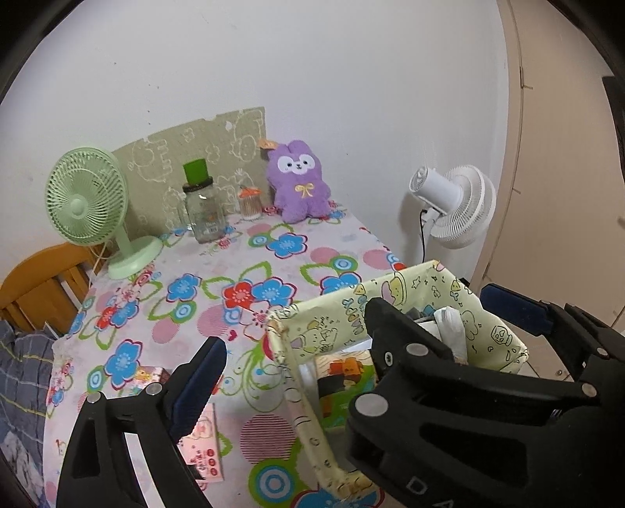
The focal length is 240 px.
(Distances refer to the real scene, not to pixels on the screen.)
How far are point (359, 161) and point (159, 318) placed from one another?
65.8cm

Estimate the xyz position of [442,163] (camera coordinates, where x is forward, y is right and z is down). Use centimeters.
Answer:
(74.9, 48.3, -41.4)

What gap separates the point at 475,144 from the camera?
732 millimetres

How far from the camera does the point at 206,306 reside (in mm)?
351

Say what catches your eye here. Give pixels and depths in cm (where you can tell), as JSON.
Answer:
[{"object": "glass jar", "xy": [203, 211]}, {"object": "purple plush bunny", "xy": [299, 183], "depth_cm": 52.2}, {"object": "flowered tablecloth", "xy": [242, 250], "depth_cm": 47.2}]

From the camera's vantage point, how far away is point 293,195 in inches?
20.59

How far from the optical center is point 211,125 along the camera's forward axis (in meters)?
0.479

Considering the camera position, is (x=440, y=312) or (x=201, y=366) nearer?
(x=201, y=366)

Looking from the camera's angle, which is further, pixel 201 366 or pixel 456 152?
pixel 456 152

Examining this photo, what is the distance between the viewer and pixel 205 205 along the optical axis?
0.462 meters

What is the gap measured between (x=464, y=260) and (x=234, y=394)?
1309 mm

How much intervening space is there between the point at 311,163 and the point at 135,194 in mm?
487

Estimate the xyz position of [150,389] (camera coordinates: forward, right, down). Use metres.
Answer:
(0.068, -0.063, 0.045)

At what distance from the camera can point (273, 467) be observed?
0.171 m

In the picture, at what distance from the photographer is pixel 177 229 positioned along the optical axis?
0.599 meters

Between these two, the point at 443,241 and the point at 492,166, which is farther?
the point at 492,166

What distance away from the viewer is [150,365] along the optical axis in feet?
0.856

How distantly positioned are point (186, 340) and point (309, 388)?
0.637 ft
